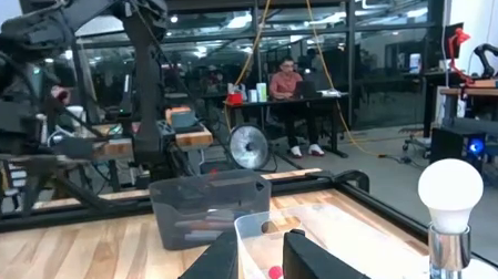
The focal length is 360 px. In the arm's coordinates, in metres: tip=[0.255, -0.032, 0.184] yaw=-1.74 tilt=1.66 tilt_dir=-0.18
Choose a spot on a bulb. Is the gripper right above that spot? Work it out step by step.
Bulb: at (449, 181)
Going straight down, the gripper lands: below the picture
Offset right in the picture: about 0.199 m
Offset up in the picture: about 0.247 m
Picture right, in the arm's axes = (cos(yaw), sin(yaw)) = (cos(-1.74), sin(-1.74)) = (-0.168, -0.986)
Picture up, in the arm's axes = (-sin(yaw), cos(yaw)) = (0.986, -0.168)
Move = offset right * picture right + offset up * picture up = 0.199 * (-0.168, -0.986) + 0.247 * (0.986, -0.168) = (0.210, -0.238) m
Goal = tip + move = (0.255, -0.032) + (0.210, -0.238) = (0.465, -0.270) m
Length of the move = sqrt(0.210^2 + (-0.238)^2) = 0.317 m
Lined up (within 0.02 m)? 0.317 >= 0.02, so no
